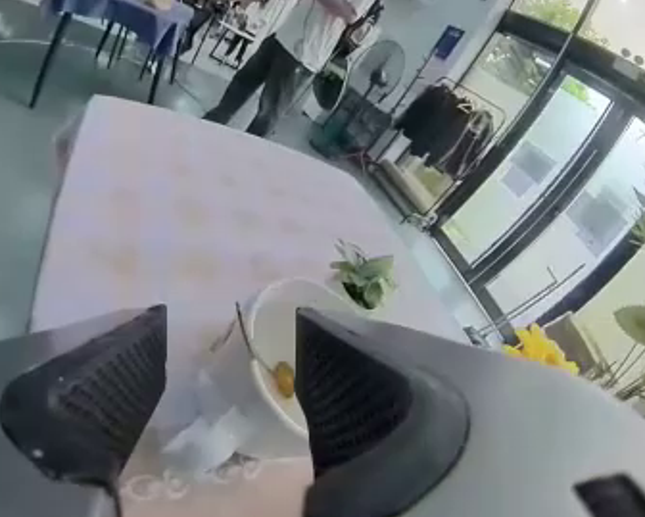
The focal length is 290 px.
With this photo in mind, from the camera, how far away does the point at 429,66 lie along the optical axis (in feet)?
10.023

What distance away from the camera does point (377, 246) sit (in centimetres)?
51.1

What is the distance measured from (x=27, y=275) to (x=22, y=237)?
0.518ft

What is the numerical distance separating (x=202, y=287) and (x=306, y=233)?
18.7 cm

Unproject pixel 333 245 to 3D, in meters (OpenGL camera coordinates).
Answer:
(0.015, 0.019, -0.422)

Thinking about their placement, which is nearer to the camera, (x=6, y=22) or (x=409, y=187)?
(x=6, y=22)

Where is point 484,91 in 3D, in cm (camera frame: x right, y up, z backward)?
(196.8, 171.9, -291.5)

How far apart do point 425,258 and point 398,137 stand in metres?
1.532

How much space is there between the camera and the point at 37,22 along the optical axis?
3.578ft

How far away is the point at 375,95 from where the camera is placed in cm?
319.1

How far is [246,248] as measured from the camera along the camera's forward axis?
11.82 inches

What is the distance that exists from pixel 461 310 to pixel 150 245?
9.024 feet

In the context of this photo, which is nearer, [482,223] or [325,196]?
[325,196]

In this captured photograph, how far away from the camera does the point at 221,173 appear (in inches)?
13.85

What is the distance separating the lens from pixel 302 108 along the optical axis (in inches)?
154.82

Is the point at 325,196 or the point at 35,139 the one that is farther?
the point at 35,139

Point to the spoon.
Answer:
(242, 331)

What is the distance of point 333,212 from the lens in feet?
1.607
